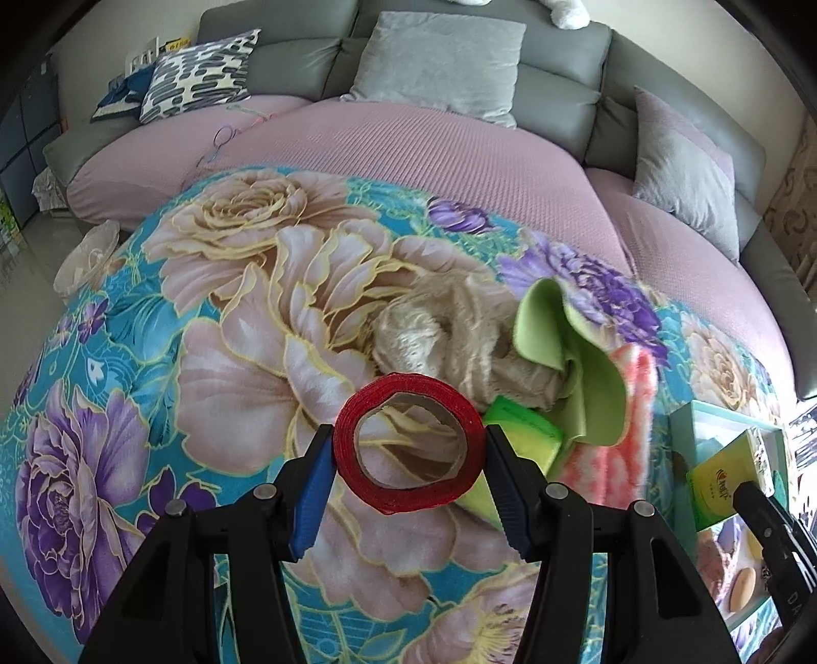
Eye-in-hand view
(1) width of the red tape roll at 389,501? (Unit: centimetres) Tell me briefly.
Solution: The width across the red tape roll at 389,501 works out to 5.6 centimeters.
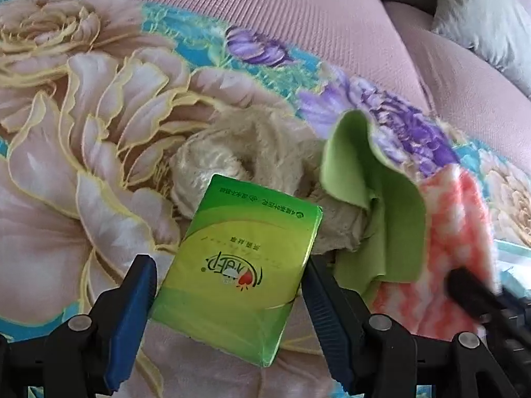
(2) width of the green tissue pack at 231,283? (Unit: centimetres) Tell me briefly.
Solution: The width across the green tissue pack at 231,283 works out to 4.5 centimeters.
